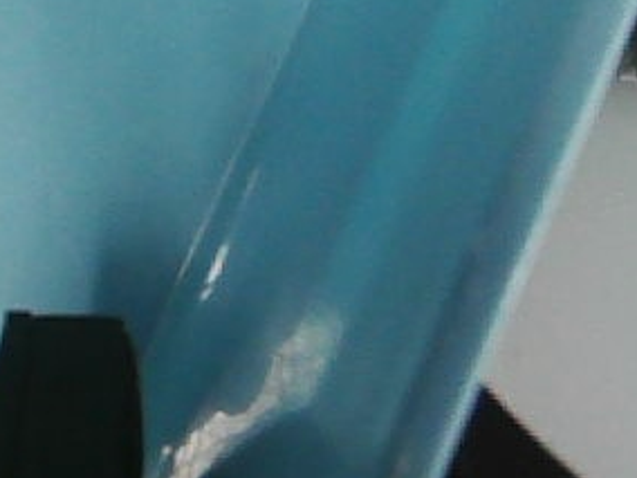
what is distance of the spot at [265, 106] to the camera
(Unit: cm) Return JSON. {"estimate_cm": 15.6}
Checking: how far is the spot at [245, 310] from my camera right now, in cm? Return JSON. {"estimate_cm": 13.8}
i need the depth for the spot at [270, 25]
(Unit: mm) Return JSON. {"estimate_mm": 156}
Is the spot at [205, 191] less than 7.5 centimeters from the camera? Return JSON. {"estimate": false}
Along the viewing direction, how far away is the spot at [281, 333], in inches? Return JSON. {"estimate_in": 4.8}
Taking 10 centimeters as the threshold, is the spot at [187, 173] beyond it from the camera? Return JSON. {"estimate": true}
